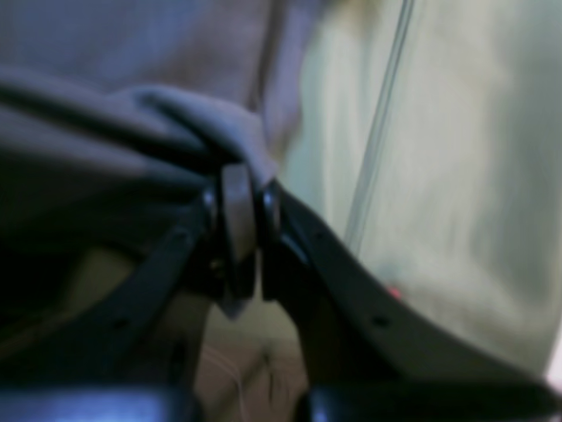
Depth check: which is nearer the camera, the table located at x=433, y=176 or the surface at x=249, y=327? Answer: the surface at x=249, y=327
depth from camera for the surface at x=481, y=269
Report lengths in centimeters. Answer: approximately 25.3 centimeters
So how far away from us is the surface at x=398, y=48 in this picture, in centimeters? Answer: approximately 24.8 centimeters
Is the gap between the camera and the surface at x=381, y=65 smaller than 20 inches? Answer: yes
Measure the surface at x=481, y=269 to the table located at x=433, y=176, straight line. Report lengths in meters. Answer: approximately 0.078 meters
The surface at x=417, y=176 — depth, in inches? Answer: approximately 9.7 inches
